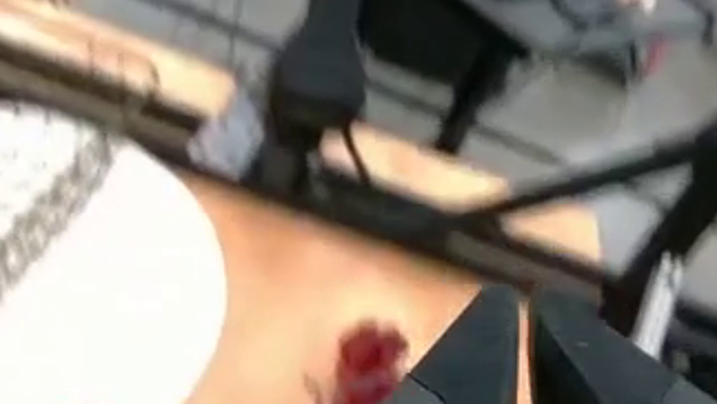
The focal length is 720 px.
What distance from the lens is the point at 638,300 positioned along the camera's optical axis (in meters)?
0.671

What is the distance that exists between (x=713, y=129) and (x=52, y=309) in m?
0.533

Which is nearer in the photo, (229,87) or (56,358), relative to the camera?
(56,358)

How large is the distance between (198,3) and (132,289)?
2213 millimetres

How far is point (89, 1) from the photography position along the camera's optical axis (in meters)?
2.410

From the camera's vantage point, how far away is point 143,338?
0.546 meters

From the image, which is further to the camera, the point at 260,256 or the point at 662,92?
the point at 662,92

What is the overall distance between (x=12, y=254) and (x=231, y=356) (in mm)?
179

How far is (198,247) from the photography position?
62.3 cm

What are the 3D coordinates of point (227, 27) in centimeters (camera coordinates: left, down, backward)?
(44.3, -60.4, -255.7)

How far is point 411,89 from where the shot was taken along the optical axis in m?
2.603

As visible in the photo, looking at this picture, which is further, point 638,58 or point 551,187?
point 638,58

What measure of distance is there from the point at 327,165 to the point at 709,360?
43.9 centimetres

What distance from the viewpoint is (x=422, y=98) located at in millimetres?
2583

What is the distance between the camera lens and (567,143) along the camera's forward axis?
2702 millimetres

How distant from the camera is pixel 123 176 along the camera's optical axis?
2.165 ft

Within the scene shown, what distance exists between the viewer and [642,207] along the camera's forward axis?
2632 millimetres

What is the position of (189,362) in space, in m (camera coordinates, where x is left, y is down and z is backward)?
(0.120, 0.117, -0.542)

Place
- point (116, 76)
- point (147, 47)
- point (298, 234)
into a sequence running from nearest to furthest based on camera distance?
point (298, 234) < point (116, 76) < point (147, 47)

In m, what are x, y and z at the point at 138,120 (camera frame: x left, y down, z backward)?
(0.205, -0.077, -0.713)

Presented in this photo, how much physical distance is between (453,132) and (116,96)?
1264 mm

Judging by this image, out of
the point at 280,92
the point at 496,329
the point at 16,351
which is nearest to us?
the point at 496,329

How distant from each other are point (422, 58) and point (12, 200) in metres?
2.031
